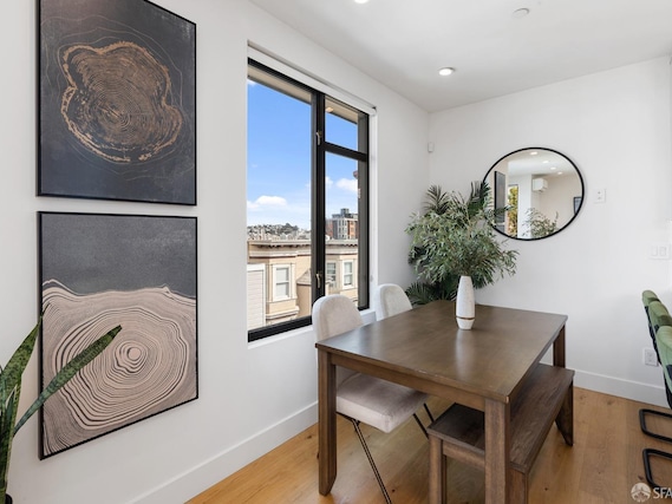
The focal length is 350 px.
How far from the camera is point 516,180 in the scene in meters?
3.47

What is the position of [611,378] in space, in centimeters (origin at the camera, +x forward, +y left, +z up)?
(305, -236, -109)

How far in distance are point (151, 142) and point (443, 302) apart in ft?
7.79

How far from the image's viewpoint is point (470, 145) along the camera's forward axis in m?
3.77

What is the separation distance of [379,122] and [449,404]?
8.32 ft

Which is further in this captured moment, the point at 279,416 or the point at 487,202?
the point at 487,202

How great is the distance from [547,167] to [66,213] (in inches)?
144

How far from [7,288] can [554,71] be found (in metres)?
3.94

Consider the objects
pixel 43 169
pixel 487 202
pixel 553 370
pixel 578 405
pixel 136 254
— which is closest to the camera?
pixel 43 169

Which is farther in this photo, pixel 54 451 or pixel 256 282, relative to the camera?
pixel 256 282

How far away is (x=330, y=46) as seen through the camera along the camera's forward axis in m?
2.64

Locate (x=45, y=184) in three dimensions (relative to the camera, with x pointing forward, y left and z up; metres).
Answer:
(1.35, 1.12, 0.26)

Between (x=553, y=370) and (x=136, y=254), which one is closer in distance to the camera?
(x=136, y=254)

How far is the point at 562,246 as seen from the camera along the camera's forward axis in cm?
327

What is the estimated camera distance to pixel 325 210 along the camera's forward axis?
2.80 m

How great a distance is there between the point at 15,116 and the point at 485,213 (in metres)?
3.43

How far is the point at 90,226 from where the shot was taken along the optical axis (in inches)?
57.8

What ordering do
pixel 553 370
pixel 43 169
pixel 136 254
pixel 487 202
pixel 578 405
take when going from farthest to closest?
pixel 487 202
pixel 578 405
pixel 553 370
pixel 136 254
pixel 43 169

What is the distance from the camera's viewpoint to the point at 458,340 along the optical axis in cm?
187

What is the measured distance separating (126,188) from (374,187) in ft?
7.09

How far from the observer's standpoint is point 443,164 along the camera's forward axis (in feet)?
13.0

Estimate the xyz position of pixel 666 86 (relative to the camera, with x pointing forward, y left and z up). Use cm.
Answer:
(280, -261, 130)

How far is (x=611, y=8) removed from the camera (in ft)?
7.24
